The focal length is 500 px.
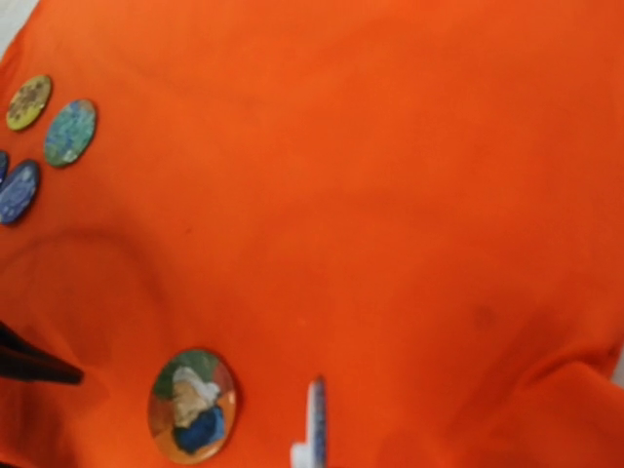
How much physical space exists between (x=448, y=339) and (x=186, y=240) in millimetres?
114

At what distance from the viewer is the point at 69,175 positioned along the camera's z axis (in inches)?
10.33

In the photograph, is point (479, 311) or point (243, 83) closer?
point (479, 311)

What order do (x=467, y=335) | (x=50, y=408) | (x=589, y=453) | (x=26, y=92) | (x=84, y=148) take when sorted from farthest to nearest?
(x=26, y=92), (x=84, y=148), (x=50, y=408), (x=467, y=335), (x=589, y=453)

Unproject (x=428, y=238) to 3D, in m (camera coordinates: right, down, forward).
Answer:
(0.040, 0.001, 0.160)

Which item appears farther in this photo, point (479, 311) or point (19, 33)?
point (19, 33)

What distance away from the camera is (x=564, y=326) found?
0.436 feet

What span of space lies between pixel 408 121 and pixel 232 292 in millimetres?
91

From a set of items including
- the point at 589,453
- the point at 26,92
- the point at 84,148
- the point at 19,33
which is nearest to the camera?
the point at 589,453

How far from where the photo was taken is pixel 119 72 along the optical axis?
27.0 cm

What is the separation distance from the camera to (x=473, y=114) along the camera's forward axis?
16.5 cm

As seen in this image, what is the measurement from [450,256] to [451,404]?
0.046 m

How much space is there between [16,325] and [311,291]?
0.178 meters

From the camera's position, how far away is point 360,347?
0.158 m

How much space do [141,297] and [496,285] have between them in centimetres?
14.3

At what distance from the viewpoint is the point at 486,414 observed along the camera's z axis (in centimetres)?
13.5

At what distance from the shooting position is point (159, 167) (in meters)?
0.227

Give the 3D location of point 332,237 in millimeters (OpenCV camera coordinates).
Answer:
(9, 1, 175)

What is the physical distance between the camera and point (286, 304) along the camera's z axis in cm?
17.5

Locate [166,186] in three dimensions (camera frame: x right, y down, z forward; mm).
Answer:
(-64, -22, 221)

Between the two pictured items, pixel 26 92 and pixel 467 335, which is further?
pixel 26 92

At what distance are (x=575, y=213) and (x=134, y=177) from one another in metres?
0.192

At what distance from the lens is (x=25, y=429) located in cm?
22.1
